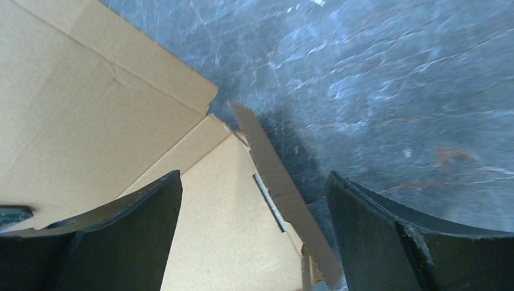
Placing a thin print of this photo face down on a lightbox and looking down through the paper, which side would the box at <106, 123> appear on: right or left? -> right
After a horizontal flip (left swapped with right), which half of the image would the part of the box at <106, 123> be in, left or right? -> right
